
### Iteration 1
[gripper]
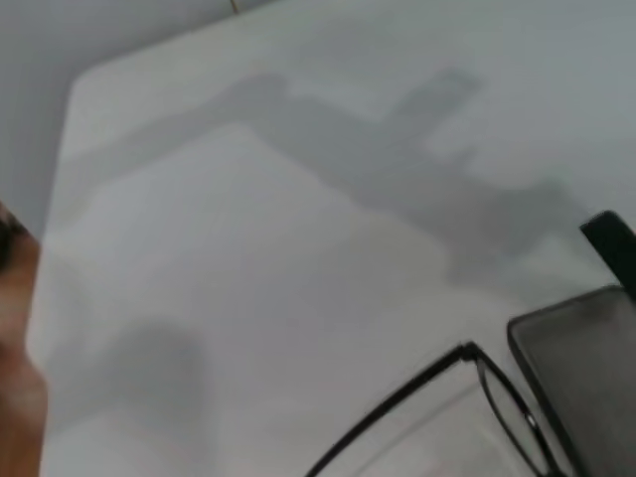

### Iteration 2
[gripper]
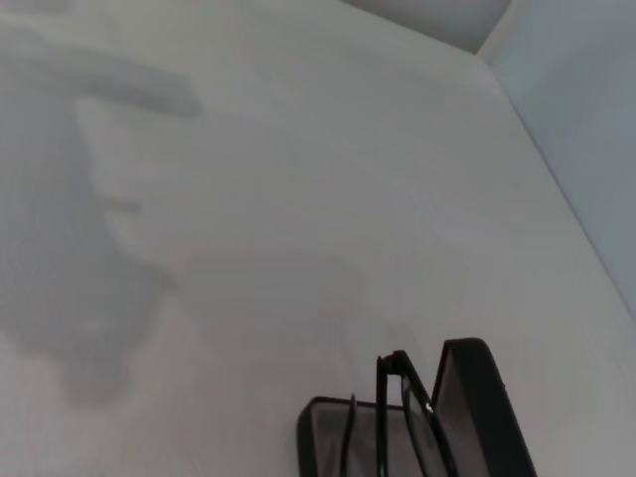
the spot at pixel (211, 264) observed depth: 34.1cm
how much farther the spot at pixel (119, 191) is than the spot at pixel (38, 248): 4.9cm
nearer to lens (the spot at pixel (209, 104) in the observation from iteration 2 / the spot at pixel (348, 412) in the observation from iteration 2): the spot at pixel (348, 412) in the observation from iteration 2
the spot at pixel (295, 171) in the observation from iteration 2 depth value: 43.3cm
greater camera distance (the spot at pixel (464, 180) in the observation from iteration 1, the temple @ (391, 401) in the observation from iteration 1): the spot at pixel (464, 180) in the observation from iteration 1
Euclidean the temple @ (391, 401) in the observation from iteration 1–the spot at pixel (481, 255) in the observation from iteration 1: 11.4cm
